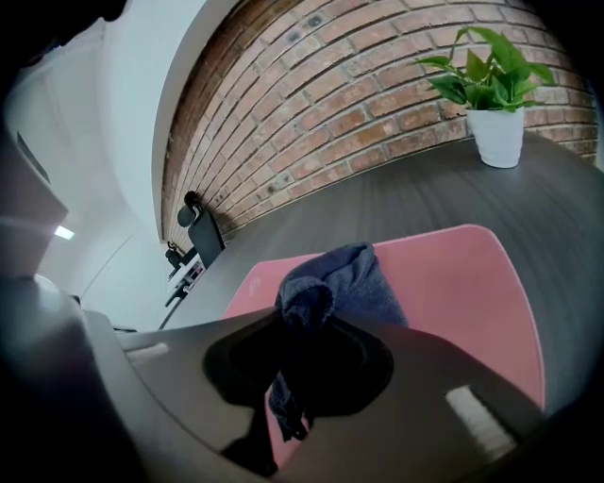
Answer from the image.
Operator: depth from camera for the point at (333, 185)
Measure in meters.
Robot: 0.440m
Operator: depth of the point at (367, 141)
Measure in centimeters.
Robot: 32.9cm
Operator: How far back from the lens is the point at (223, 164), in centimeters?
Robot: 56.7cm
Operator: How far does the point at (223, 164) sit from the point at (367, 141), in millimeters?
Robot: 595mm
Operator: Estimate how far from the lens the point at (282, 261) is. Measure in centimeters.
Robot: 27.2cm
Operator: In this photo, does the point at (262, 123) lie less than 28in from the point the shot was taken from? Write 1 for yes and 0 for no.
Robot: 1
